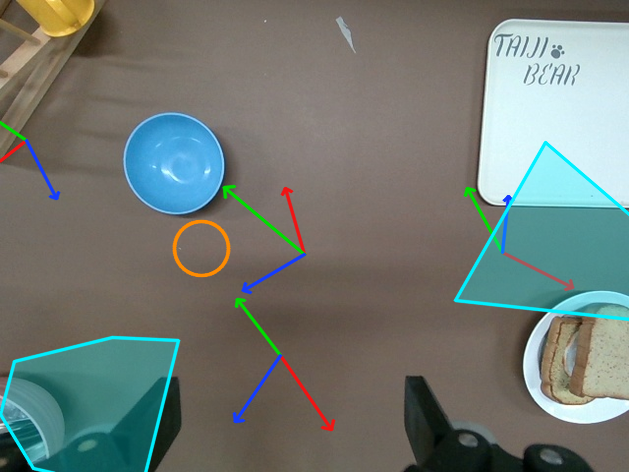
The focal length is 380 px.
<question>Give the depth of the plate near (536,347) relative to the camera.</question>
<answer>roughly 59.7 cm</answer>
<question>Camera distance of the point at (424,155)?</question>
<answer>roughly 56.9 cm</answer>
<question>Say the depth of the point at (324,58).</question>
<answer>roughly 54.4 cm</answer>
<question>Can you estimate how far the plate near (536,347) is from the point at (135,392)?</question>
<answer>roughly 64.3 cm</answer>
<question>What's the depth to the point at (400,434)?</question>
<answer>roughly 63.1 cm</answer>
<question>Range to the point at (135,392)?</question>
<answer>roughly 60.7 cm</answer>
